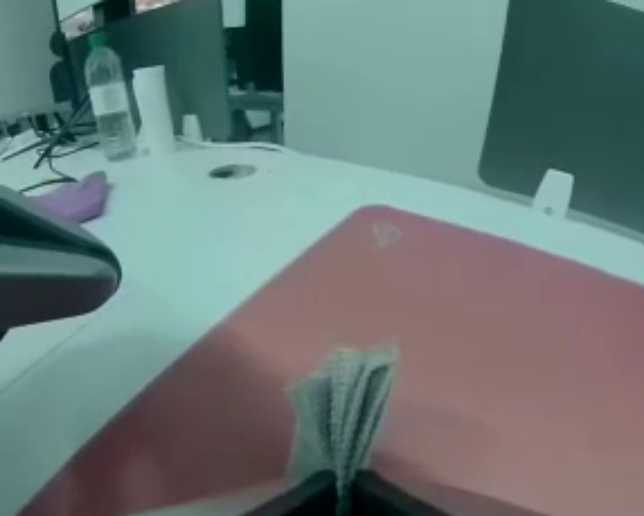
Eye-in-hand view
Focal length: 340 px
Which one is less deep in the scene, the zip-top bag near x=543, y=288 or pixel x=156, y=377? not found
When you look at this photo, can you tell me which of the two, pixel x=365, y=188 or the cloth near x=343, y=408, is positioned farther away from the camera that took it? pixel x=365, y=188
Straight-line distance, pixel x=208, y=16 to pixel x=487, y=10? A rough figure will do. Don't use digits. forty-six centimetres
